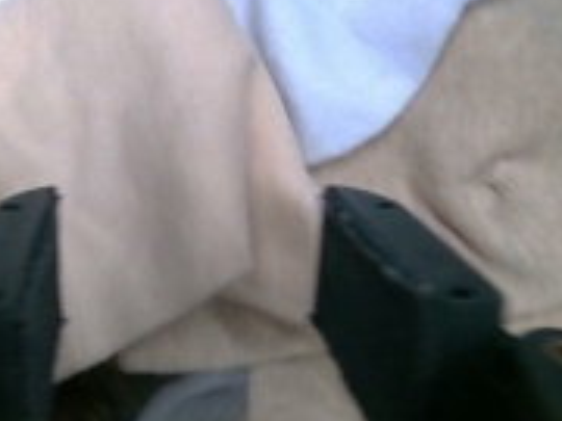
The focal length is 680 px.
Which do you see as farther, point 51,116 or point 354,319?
point 51,116

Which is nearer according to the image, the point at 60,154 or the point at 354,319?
the point at 354,319

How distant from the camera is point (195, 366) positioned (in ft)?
0.444

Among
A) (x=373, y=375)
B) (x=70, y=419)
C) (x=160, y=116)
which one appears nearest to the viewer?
(x=373, y=375)

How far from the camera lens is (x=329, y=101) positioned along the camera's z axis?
0.141m

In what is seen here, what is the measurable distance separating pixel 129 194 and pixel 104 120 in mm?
16

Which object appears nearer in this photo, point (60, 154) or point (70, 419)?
point (60, 154)

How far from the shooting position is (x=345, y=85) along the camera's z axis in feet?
0.464

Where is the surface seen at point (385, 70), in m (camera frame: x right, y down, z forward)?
(0.020, -0.028, 0.142)

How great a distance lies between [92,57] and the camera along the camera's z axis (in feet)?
0.427

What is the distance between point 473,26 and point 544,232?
42 mm

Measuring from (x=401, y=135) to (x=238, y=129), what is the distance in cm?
3.5

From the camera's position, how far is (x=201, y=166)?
126 mm

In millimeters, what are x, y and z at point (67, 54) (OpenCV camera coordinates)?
(-43, -32, 133)

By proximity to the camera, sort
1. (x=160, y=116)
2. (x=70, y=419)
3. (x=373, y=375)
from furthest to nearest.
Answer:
(x=70, y=419) → (x=160, y=116) → (x=373, y=375)

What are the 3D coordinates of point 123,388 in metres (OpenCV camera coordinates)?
(-0.037, 0.042, 0.157)

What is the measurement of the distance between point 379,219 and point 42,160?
72 mm

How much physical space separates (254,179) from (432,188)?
0.035m

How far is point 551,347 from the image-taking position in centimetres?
7.6

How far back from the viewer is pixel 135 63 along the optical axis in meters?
0.128

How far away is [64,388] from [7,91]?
0.071 m

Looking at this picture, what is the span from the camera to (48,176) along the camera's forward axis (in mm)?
133

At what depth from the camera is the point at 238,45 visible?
13.1 cm
